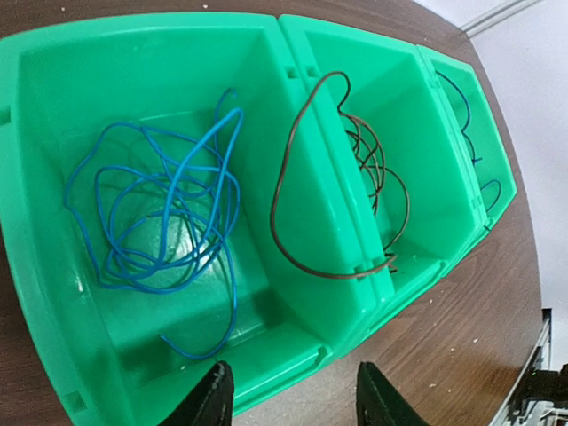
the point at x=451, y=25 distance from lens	0.459 m
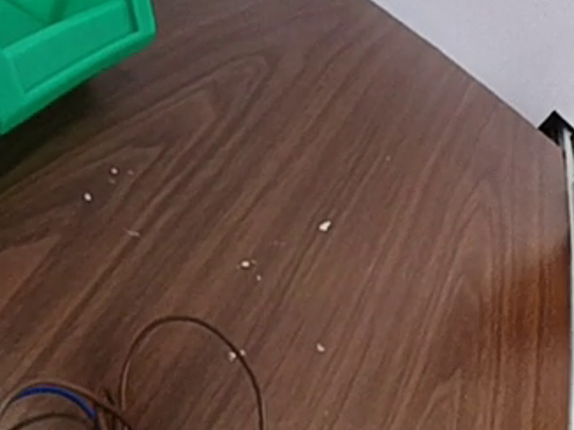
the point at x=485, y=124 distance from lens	0.519 m
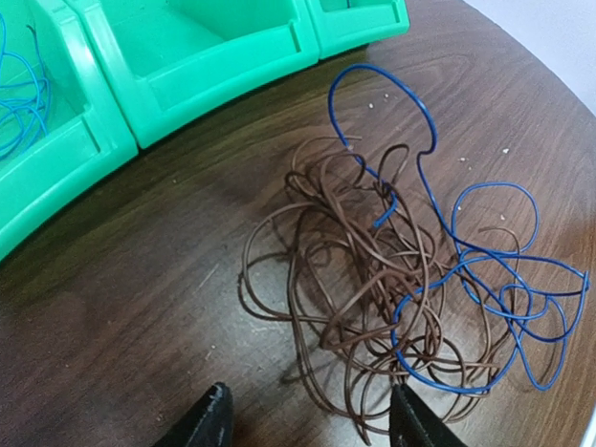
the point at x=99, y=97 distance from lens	0.106 m
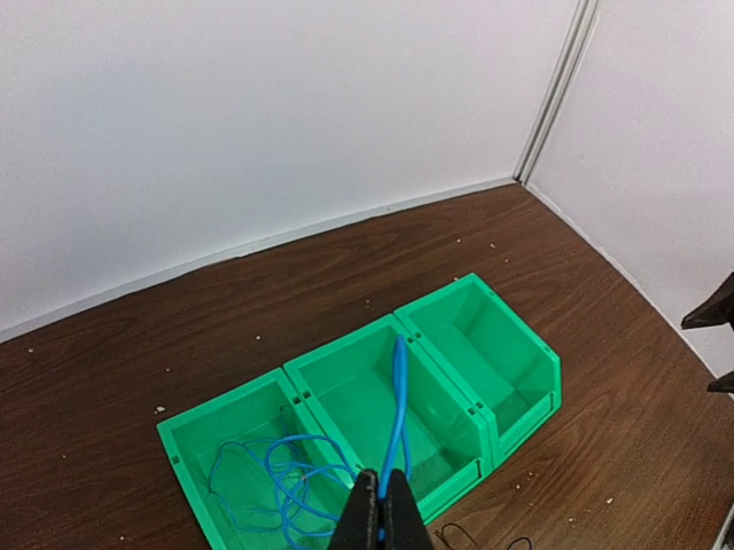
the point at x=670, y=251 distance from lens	0.558 m
